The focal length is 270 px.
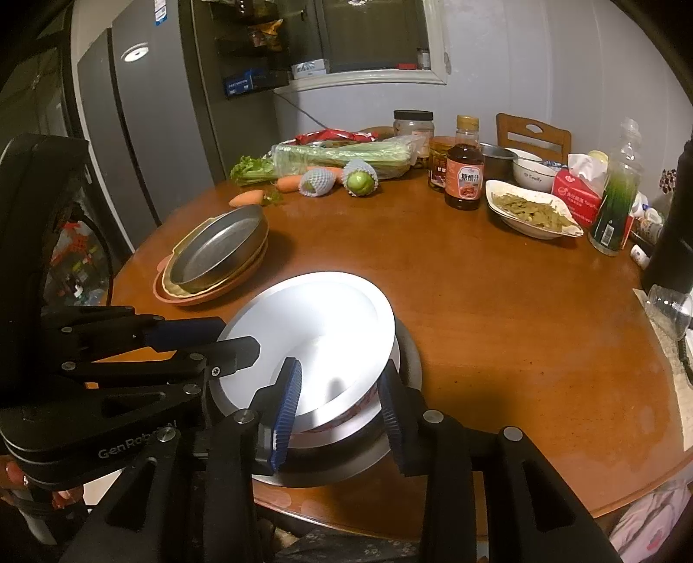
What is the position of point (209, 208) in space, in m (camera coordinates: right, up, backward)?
(-0.285, 0.191, -0.504)

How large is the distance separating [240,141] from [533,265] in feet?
3.953

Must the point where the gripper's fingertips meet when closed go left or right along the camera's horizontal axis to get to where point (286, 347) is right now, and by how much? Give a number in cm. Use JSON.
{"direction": "left", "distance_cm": 3.9}

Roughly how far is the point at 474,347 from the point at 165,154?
123.4 cm

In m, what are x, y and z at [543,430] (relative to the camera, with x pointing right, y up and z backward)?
(0.151, -0.100, -0.138)

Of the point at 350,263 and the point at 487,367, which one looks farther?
the point at 350,263

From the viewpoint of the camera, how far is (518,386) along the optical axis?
170mm

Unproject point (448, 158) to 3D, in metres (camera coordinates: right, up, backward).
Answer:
(0.163, 0.211, -0.348)

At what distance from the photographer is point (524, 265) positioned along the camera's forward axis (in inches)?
10.73

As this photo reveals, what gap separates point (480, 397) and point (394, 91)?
1438 millimetres

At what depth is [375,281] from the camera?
10.95 inches

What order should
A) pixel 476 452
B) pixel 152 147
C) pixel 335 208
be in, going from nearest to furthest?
pixel 476 452 < pixel 335 208 < pixel 152 147

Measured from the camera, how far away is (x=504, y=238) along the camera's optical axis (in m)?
0.315

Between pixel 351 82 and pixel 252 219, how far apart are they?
1.257 metres

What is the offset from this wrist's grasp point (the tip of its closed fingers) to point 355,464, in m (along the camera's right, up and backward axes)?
(0.005, -0.046, 0.017)

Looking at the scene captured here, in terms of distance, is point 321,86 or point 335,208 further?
point 321,86

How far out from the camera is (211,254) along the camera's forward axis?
312 millimetres

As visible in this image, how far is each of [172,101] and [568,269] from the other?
4.052 ft

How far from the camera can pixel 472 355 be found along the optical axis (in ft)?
0.653

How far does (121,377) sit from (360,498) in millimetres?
148

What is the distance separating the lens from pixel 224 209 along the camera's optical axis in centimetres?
48.4

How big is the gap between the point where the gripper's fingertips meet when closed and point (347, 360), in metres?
0.035

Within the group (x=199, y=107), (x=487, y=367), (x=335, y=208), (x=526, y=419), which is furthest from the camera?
(x=199, y=107)

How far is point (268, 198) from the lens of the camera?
446mm

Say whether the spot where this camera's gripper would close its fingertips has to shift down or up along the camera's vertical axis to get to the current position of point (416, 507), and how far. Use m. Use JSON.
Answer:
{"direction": "down", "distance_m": 0.095}

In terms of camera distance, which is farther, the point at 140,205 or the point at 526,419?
the point at 140,205

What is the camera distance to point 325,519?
123 mm
